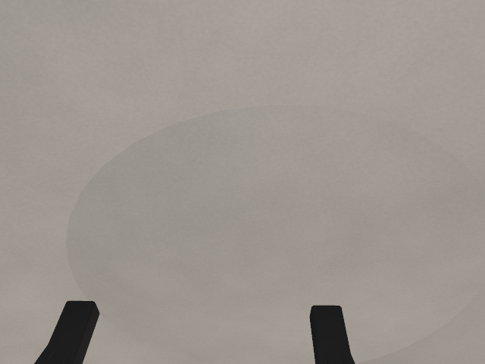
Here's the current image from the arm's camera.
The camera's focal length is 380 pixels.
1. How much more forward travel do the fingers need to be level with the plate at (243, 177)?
1.1 centimetres
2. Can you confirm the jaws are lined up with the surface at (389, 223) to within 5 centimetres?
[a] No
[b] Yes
a
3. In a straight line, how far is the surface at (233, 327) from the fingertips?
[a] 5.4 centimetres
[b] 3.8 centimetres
b
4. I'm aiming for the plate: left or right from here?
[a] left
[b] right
b
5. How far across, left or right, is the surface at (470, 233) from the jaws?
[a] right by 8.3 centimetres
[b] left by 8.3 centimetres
a
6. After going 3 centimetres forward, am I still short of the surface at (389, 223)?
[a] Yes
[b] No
b
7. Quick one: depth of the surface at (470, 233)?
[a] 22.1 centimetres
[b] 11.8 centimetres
b
